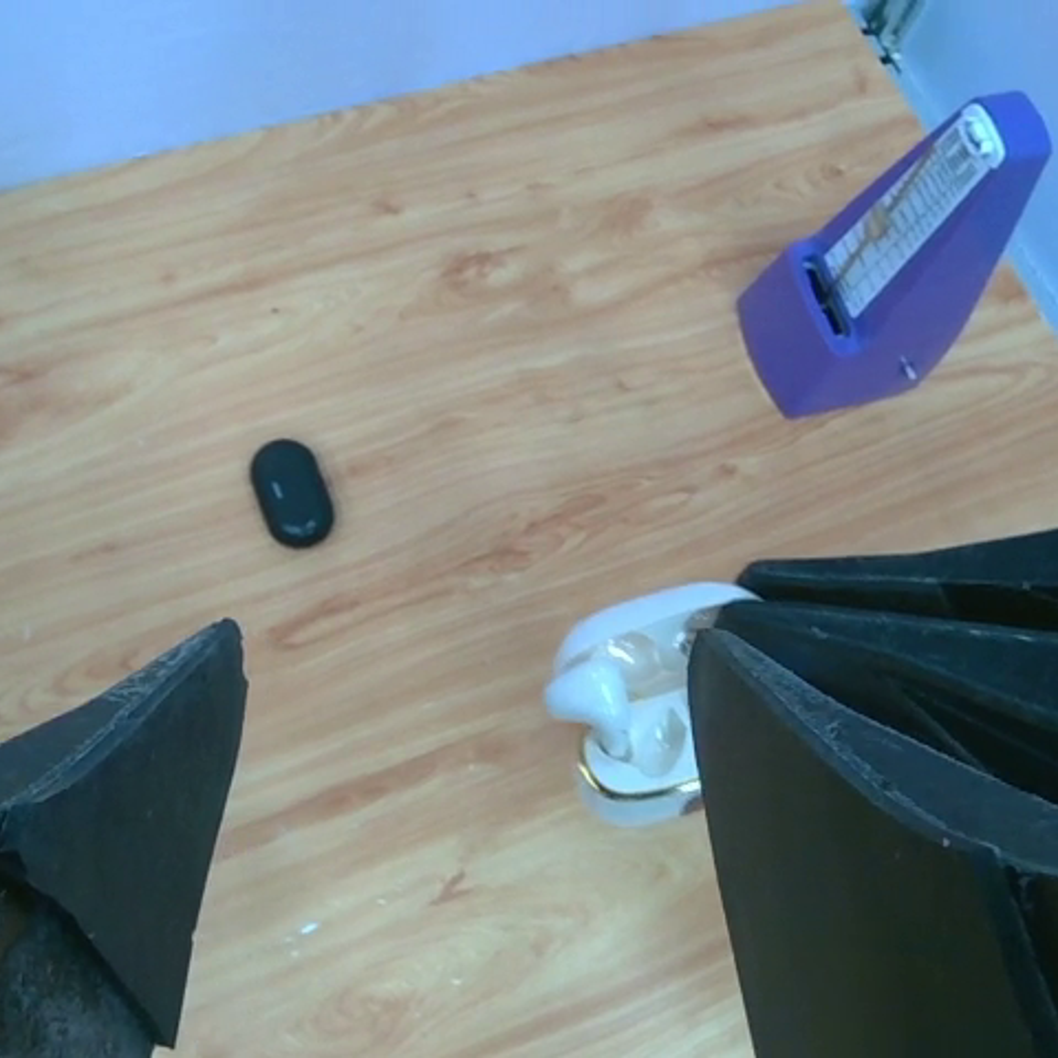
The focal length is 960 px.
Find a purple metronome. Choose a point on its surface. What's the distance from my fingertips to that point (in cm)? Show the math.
Where the fingertips would meet: pixel (466, 650), depth ≈ 14.9 cm
Purple metronome: pixel (858, 307), depth ≈ 53.8 cm
Forward = object depth - fingertip depth = 53.8 - 14.9 = 38.9 cm
Right of the fingertips ≈ 21.8 cm
Down from the fingertips ≈ -14.8 cm
Straight-line distance = sqrt(forward^2 + right^2 + down^2) = sqrt(38.9^2 + 21.8^2 + (-14.8)^2) = 47.0 cm
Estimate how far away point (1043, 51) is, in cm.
64.7
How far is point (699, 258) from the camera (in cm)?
63.8
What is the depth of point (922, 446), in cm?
60.3
